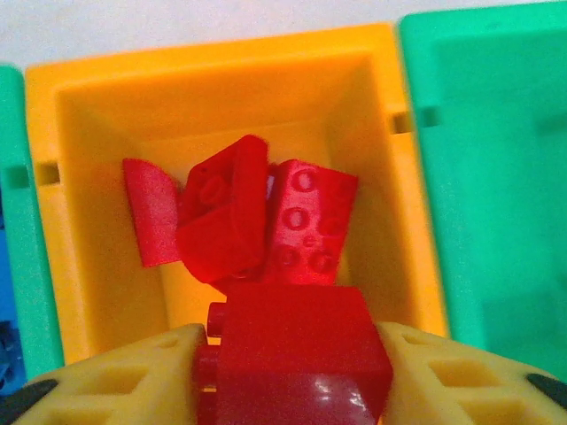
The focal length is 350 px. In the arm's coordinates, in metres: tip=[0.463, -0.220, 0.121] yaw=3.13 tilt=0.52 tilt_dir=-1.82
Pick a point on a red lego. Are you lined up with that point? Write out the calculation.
Red lego: at (298, 355)
Spot straight below the gripper: (289, 341)
Gap right in the image ~ -0.001 m
Gap up in the image ~ 0.002 m
Image right, in the arm's axes = (cos(yaw), sin(yaw)) = (cos(3.13), sin(3.13)) = (-1.000, 0.012)
Image up, in the arm's axes = (-sin(yaw), cos(yaw)) = (-0.012, -1.000)
Move = gap right * image right + gap up * image up = -0.001 * (-1.000, 0.012) + 0.002 * (-0.012, -1.000) = (0.001, -0.002) m
New position = tip + move = (0.463, -0.220) + (0.001, -0.002) = (0.464, -0.222) m
Length of the move = sqrt(0.001**2 + (-0.002)**2) = 0.002 m
Lined up (within 0.02 m)? 0.002 < 0.02, so yes
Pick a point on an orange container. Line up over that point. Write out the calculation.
Orange container: at (89, 221)
Spot straight below the gripper: (289, 341)
Gap right in the image ~ -0.062 m
Gap up in the image ~ 0.033 m
Image right, in the arm's axes = (cos(yaw), sin(yaw)) = (cos(3.13), sin(3.13)) = (-1.000, 0.012)
Image up, in the arm's axes = (-sin(yaw), cos(yaw)) = (-0.012, -1.000)
Move = gap right * image right + gap up * image up = -0.062 * (-1.000, 0.012) + 0.033 * (-0.012, -1.000) = (0.062, -0.034) m
New position = tip + move = (0.463, -0.220) + (0.062, -0.034) = (0.525, -0.254) m
Length of the move = sqrt(0.062**2 + (-0.034)**2) = 0.071 m
Lined up before moving (within 0.02 m)? 0.071 >= 0.02, so no
